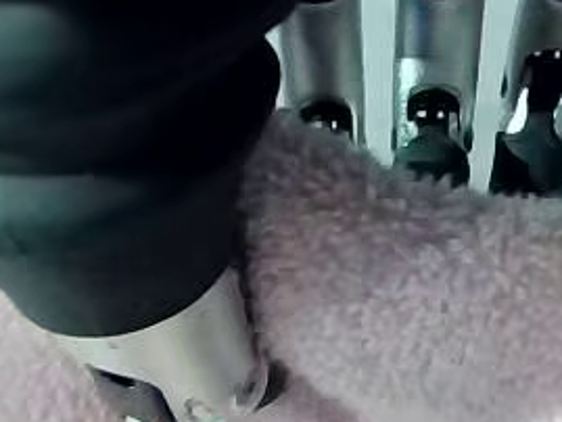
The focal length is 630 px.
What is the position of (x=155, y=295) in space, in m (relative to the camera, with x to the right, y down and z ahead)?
(-0.016, 0.011, 0.081)

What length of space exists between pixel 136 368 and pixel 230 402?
0.01 m

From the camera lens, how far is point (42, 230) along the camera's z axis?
0.216ft

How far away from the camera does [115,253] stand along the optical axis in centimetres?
7.1

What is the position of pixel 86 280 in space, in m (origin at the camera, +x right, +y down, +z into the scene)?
(-0.022, 0.008, 0.075)

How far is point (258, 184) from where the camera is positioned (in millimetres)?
94

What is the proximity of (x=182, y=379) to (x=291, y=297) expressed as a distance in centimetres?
1.9

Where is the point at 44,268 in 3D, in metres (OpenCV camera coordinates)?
(-0.025, 0.006, 0.071)

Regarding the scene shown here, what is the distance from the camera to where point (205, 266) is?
0.272 ft

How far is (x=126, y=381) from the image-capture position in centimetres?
9.1

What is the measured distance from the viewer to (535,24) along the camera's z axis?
0.352 feet

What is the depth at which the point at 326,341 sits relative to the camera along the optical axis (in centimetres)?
9.7

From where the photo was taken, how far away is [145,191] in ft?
0.21

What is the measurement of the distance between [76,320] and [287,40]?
5.4 centimetres

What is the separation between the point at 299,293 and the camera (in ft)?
0.30
